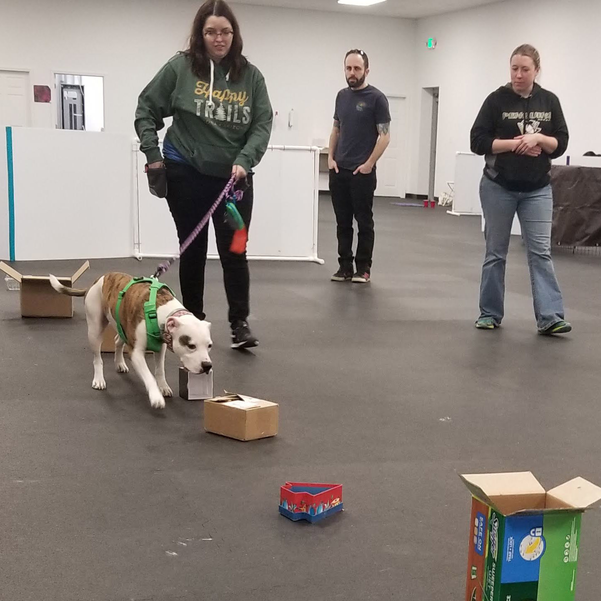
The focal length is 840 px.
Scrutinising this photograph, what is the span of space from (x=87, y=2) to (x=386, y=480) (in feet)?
50.8

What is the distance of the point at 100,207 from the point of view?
7.49m

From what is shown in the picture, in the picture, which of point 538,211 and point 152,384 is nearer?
point 152,384

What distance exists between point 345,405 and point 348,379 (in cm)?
42

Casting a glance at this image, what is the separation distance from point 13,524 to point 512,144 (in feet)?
11.2

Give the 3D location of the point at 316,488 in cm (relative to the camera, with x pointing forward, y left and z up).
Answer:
(230, -4, -51)

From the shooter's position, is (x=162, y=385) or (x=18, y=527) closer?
(x=18, y=527)

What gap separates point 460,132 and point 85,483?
15.6m

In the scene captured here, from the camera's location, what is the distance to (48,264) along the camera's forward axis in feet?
23.5

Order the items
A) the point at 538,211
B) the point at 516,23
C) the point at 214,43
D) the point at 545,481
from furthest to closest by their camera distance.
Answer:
the point at 516,23, the point at 538,211, the point at 214,43, the point at 545,481

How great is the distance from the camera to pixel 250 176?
165 inches

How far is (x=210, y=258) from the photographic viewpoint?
788 centimetres

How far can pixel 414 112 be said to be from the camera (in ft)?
63.0

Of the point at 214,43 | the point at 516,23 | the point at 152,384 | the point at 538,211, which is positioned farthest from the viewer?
the point at 516,23

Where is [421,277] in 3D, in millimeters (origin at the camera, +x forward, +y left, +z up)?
(7250, -1046, 199)

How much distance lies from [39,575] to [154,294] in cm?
143

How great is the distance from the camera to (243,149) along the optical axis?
4.04m

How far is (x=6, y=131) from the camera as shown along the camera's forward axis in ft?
23.1

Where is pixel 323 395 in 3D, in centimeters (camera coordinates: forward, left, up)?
(356, -10, -40)

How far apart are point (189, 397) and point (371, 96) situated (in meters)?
3.70

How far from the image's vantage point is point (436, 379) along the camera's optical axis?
389 centimetres

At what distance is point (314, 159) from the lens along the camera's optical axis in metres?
7.89
